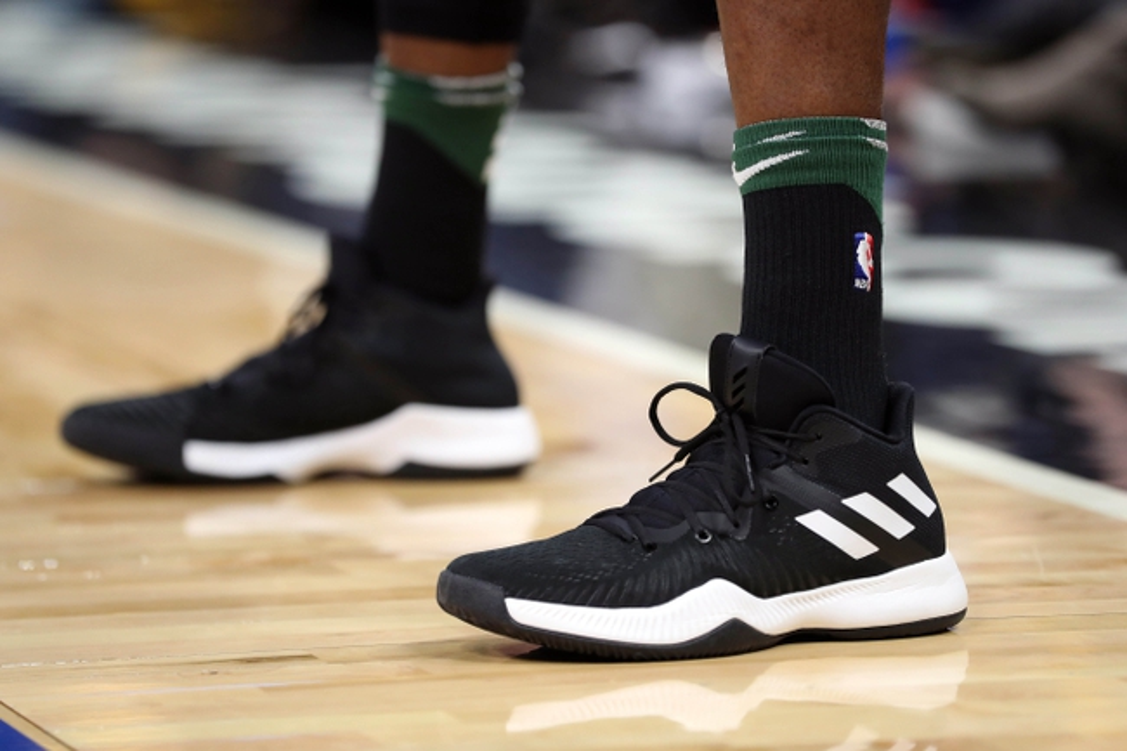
* **3D dist the black rubber outsole at (708, 644) to the sock cuff at (814, 155):** 0.3 m
* **the three stripes logo at (872, 515) → the spot at pixel (727, 566) length:** 0.1 m
* **real distance the spot at pixel (800, 332) to the white rubber sole at (758, 613):** 0.2 m
* **the black basketball sneaker at (736, 533) z distance from camera:** 1.7 m
* **distance the black basketball sneaker at (736, 533) to the spot at pixel (491, 19):** 0.7 m
* **the white rubber sole at (758, 613) depth:** 1.7 m
* **range to the three stripes logo at (872, 515):** 1.7 m
* **camera range to the black rubber outsole at (708, 644):** 1.7 m
